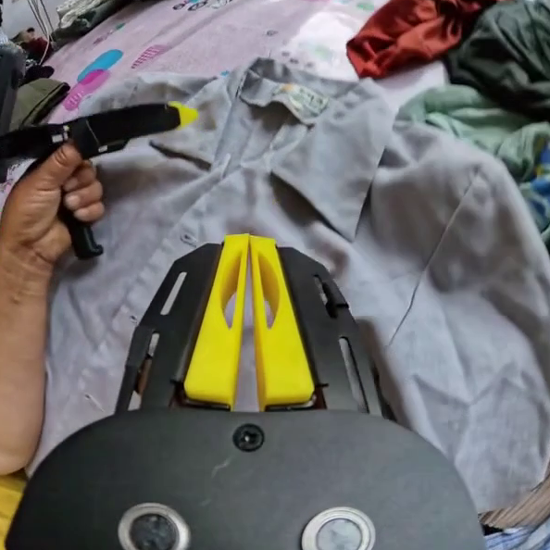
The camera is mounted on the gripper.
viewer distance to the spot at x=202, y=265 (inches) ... 4
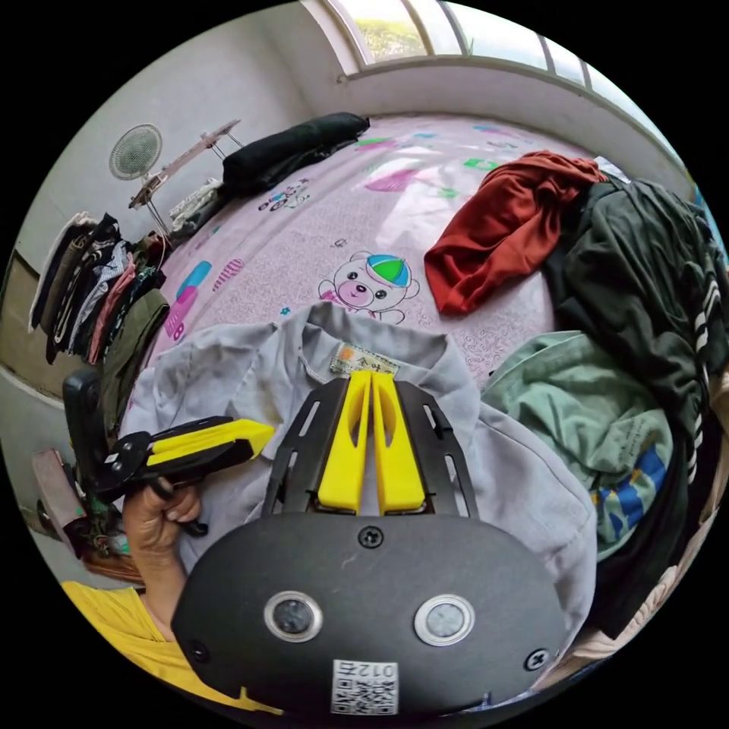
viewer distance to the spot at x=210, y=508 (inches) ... 7
